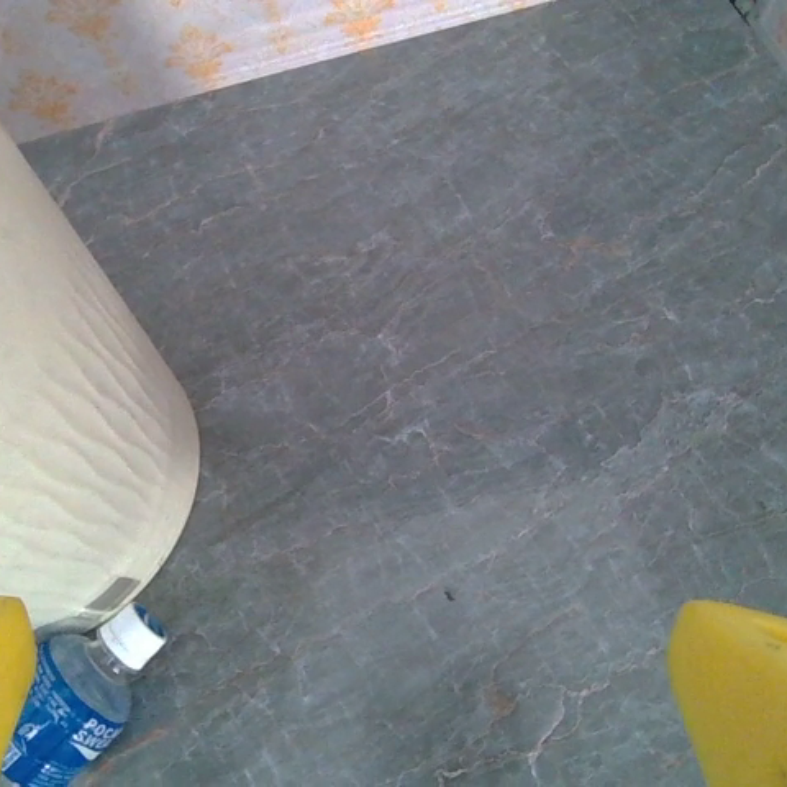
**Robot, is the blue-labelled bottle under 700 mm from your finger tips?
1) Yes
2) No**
1

